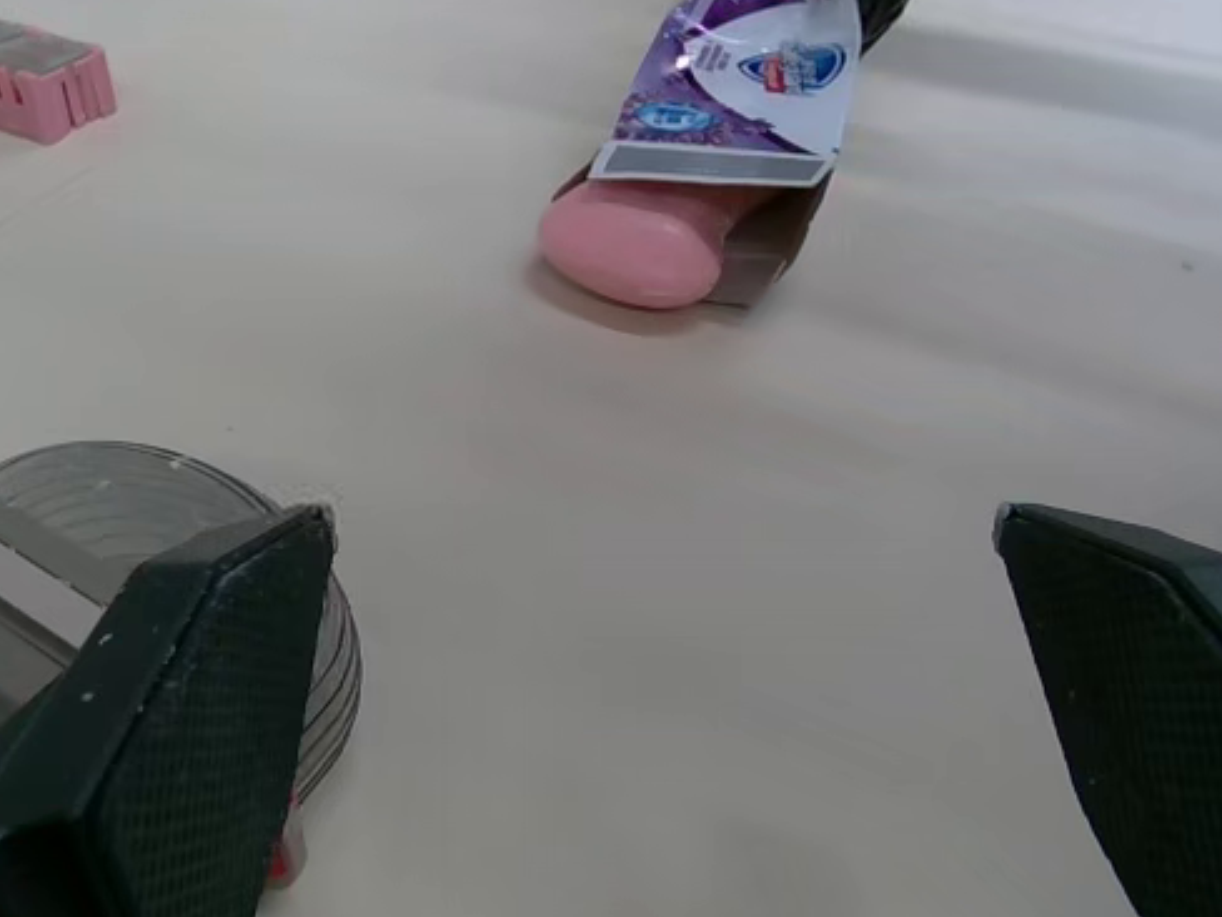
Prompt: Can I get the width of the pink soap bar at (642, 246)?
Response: 3.1 cm.

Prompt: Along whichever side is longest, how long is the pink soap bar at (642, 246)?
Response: 4.7 cm.

